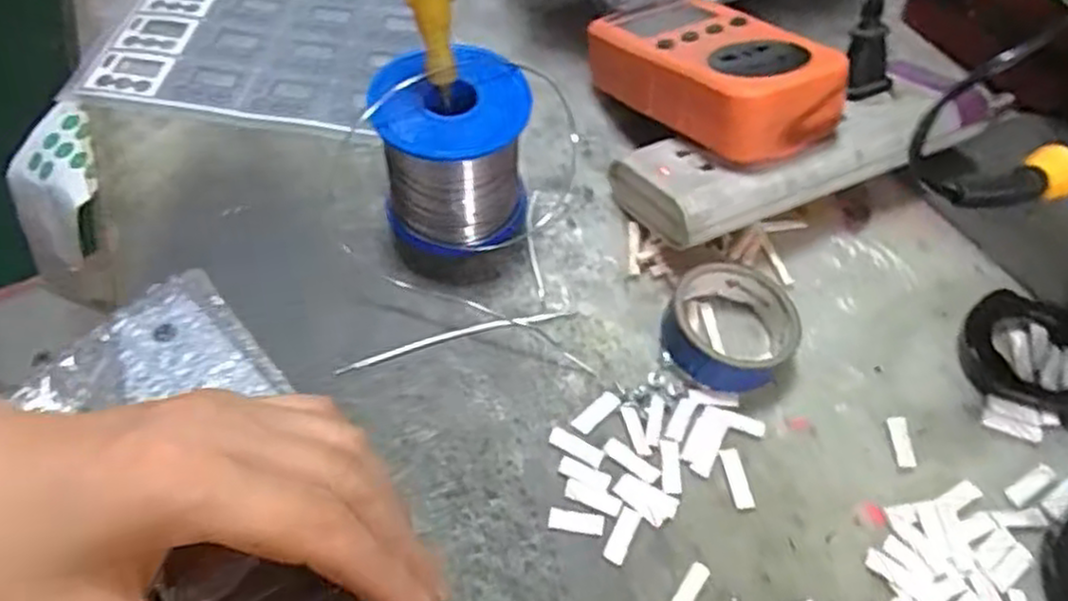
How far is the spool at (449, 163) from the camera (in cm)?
32.5
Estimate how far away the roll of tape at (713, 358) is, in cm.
31.0
